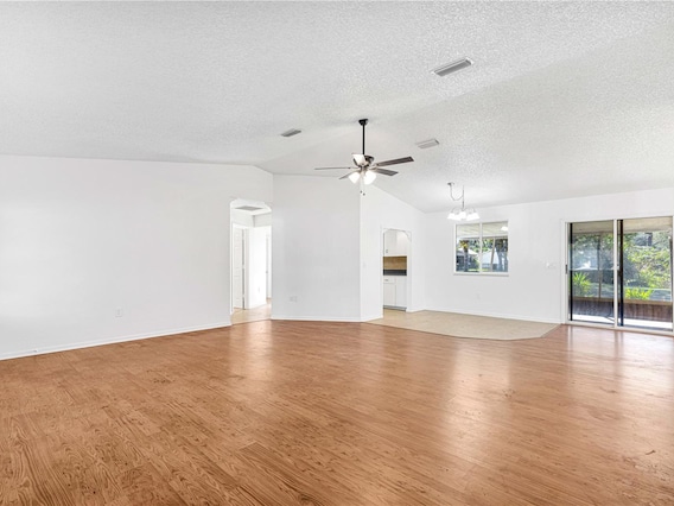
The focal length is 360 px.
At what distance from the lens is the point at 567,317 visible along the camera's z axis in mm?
7246

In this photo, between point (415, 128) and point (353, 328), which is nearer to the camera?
point (415, 128)

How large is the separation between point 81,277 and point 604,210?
8986 millimetres

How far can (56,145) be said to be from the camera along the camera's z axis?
4.42m

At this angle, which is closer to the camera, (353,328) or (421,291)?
(353,328)

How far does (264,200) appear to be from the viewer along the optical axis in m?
7.21

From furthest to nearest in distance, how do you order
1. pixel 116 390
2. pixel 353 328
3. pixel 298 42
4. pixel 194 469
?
pixel 353 328, pixel 116 390, pixel 298 42, pixel 194 469

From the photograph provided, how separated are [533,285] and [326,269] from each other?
4.29m

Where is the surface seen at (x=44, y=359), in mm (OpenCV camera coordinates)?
(-3789, 1375, 4477)

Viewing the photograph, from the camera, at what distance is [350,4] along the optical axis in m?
2.32

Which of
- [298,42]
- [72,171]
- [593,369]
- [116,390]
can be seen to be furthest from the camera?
[72,171]

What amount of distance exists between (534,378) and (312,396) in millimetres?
2387

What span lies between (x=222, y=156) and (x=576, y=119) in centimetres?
494

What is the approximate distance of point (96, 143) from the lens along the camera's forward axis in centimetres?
451

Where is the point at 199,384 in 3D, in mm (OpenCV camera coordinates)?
(-1392, 1329, 3575)

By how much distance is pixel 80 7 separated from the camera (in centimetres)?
210

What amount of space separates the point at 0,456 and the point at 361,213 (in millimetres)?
6100

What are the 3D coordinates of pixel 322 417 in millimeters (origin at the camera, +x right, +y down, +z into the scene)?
(-121, 1305, 2843)

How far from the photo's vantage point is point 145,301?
5.67 metres

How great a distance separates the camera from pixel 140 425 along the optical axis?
2646mm

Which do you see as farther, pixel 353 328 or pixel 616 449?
pixel 353 328

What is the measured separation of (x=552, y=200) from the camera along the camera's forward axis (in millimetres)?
7422

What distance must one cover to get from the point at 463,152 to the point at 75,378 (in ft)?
19.3
